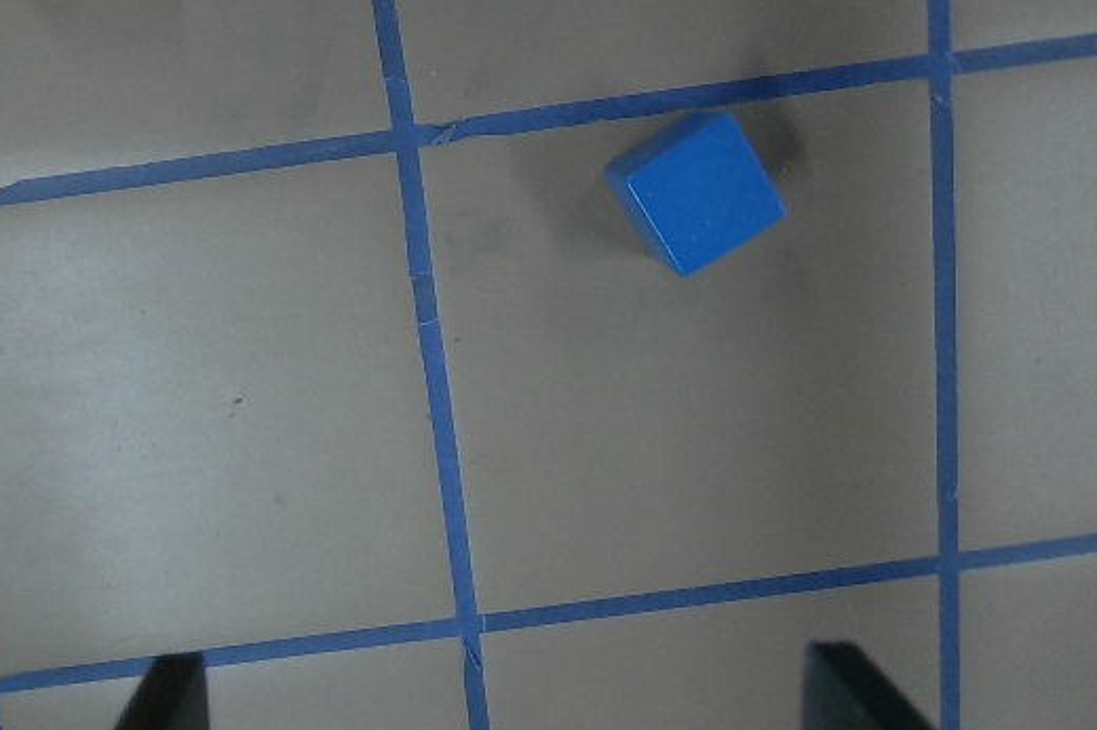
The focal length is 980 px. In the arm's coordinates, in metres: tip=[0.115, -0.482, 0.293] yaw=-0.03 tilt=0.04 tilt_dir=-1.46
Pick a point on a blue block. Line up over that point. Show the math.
Blue block: pixel (697, 190)
Where the gripper would land: (450, 347)
Offset right in the picture ≈ 0.099 m
Offset up in the picture ≈ 0.071 m
Picture right, in the arm's axes = (cos(yaw), sin(yaw)) = (cos(-0.03), sin(-0.03)) = (1.000, -0.030)
Picture up, in the arm's axes = (-sin(yaw), cos(yaw)) = (0.030, 1.000)
Move = offset right × picture right + offset up × picture up = 0.099 × (1.000, -0.030) + 0.071 × (0.030, 1.000) = (0.101, 0.068) m
Target = tip + move = (0.115, -0.482) + (0.101, 0.068) = (0.216, -0.414) m
Distance to move = √(0.101² + 0.068²) = 0.122 m
Lined up before moving (within 0.02 m)? 0.122 ≥ 0.02, so no
